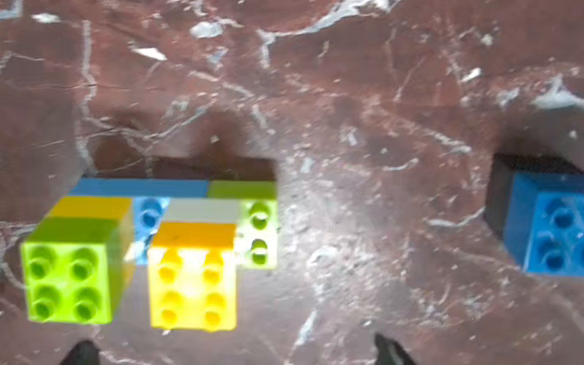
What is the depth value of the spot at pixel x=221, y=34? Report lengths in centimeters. about 20.2cm
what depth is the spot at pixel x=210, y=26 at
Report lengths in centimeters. about 20.0cm
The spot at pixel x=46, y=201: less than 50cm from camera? yes
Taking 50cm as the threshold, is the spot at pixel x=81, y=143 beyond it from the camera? no
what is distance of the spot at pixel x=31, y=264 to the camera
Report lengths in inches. about 6.8in
